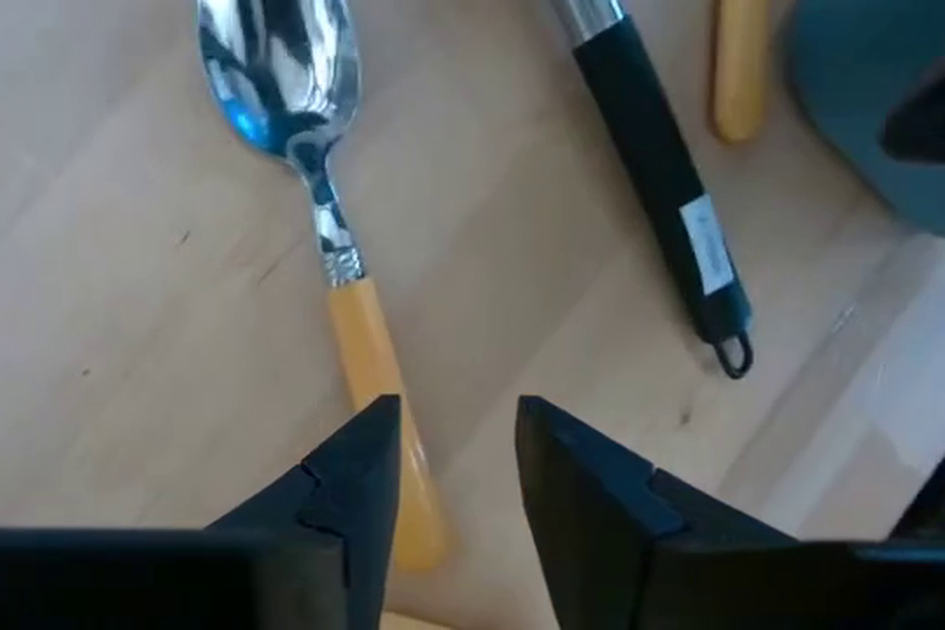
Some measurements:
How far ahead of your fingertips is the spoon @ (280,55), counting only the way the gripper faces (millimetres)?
64 mm

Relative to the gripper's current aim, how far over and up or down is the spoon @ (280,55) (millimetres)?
42 mm to the left; 70 mm up

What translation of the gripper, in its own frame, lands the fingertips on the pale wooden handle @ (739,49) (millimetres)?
103 mm to the right; 77 mm up; 113 mm forward

